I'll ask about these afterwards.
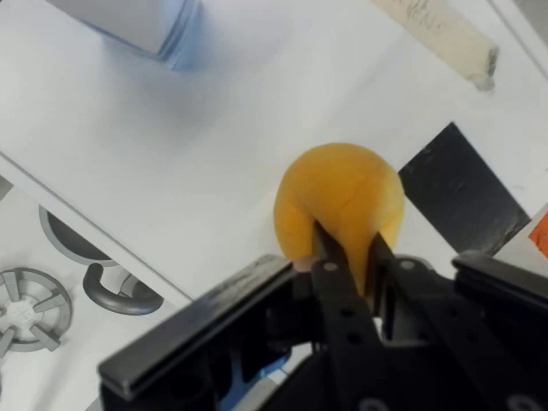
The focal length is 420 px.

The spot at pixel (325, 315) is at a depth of 0.098 meters.
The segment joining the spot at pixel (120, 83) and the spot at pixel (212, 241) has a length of 0.100 meters.
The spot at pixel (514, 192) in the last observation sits 0.272 meters from the camera.
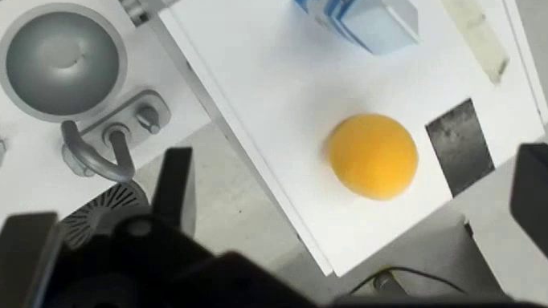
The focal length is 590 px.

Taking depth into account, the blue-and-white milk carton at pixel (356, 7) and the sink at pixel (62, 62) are 0.534 meters apart.
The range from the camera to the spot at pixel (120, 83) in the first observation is 0.220 meters.
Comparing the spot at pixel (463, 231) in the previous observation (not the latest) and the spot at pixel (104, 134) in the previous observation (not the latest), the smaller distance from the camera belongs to the spot at pixel (104, 134) in the previous observation (not the latest).
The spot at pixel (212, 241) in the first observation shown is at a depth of 0.247 meters.
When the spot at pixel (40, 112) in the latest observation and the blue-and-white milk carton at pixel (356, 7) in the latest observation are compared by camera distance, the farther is the spot at pixel (40, 112) in the latest observation.
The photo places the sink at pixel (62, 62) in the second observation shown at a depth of 0.766 meters.
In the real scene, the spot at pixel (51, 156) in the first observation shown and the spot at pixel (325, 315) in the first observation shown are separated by 0.187 meters, point to point.
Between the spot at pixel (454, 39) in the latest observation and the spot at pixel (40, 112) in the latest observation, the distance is 0.529 meters.
